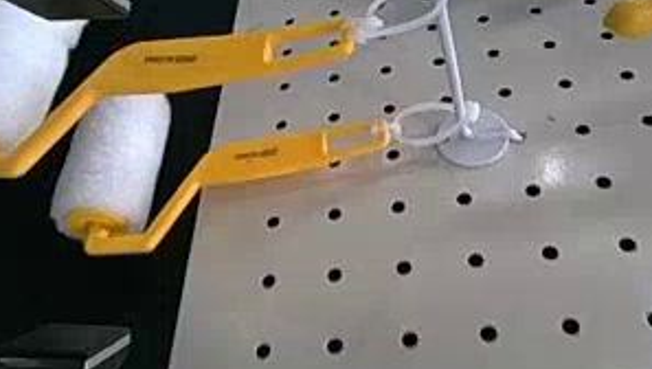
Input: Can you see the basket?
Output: no
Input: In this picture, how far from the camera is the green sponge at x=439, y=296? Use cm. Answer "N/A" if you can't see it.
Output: N/A
Input: distance the yellow handle at x=229, y=58 and the point at x=508, y=323
Use cm. Answer "N/A" if you can't see it.
Output: 14.0 cm
Input: Camera distance of the point at x=578, y=73? Use cm.
Output: 22.9 cm
